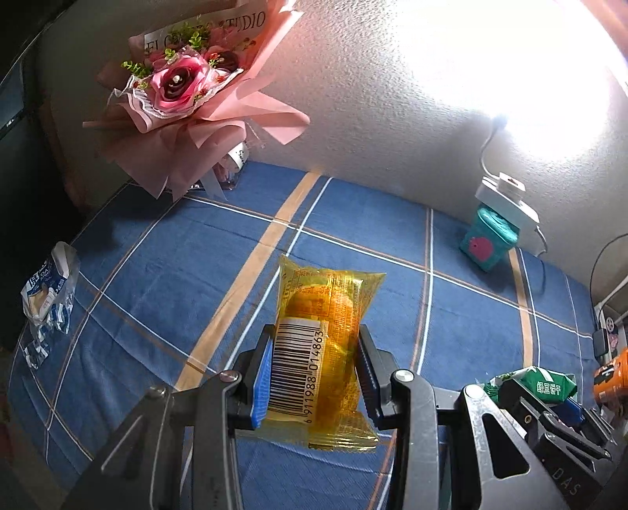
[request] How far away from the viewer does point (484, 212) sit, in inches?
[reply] 11.5 in.
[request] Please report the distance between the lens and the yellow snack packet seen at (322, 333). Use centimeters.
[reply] 10.5 cm.
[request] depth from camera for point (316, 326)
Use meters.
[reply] 0.106 m.
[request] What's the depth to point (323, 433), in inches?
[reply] 3.7 in.
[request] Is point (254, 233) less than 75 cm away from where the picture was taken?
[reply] Yes.
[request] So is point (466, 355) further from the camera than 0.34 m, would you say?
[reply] No.
